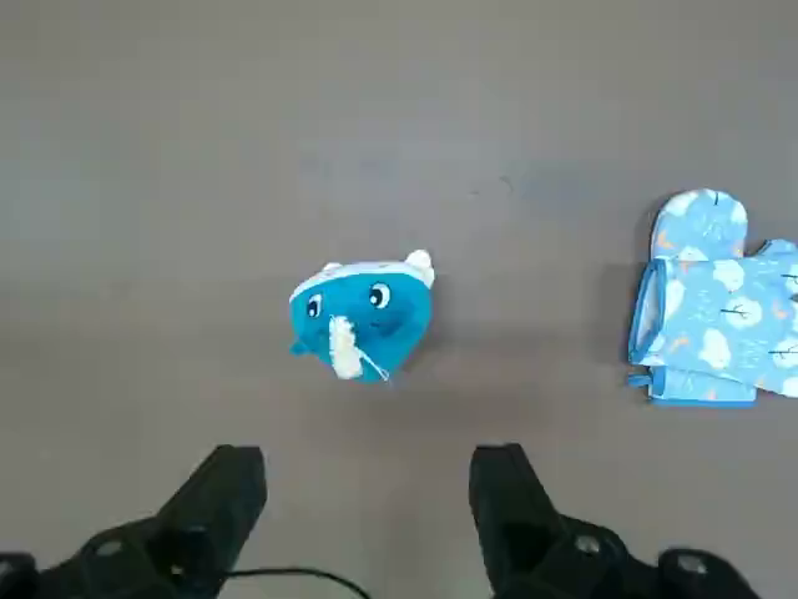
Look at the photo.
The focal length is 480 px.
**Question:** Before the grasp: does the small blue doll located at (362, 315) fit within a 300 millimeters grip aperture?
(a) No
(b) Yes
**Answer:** (b)

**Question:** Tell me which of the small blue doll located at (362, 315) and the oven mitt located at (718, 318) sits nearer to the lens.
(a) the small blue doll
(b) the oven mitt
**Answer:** (a)

